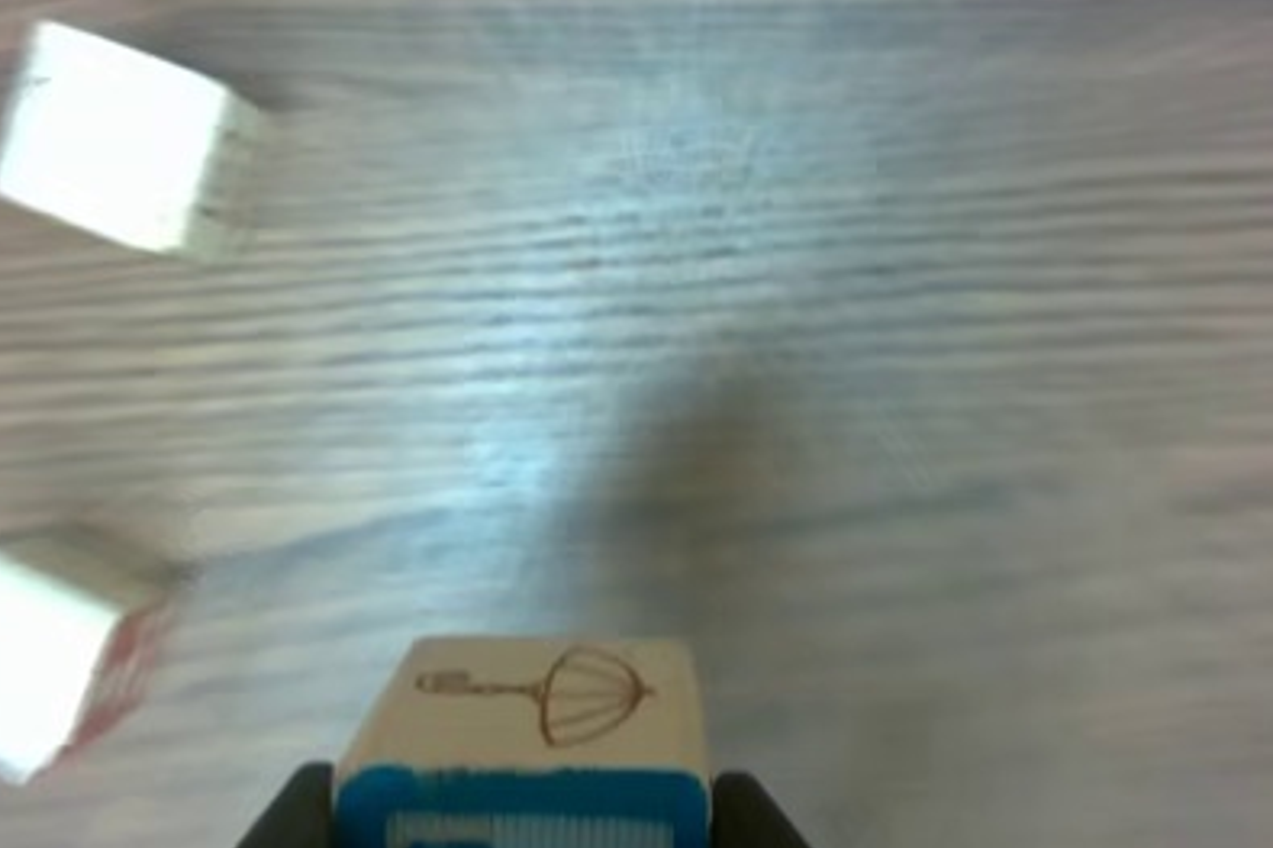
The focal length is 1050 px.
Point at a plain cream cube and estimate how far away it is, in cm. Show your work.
Position in the image: (127, 137)
Edges: (11, 108), (240, 184)
Span in pixels = √((240 - 11)² + (184 - 108)²) = 241 px
Real span ≈ 4.1 cm
Distance from the camera = focal length × real span / span in pixels = 1050 × 4.1 / 241 = 17.9 cm
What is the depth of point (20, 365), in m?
0.22
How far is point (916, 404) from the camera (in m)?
0.20
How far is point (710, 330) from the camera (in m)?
0.20
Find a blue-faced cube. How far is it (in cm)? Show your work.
Position in the image: (526, 765)
Edges: (340, 833), (707, 833)
Span in pixels = 707 - 340 = 367 px
Real span ≈ 2.8 cm
Distance from the camera = focal length × real span / span in pixels = 1050 × 2.8 / 367 = 8.0 cm
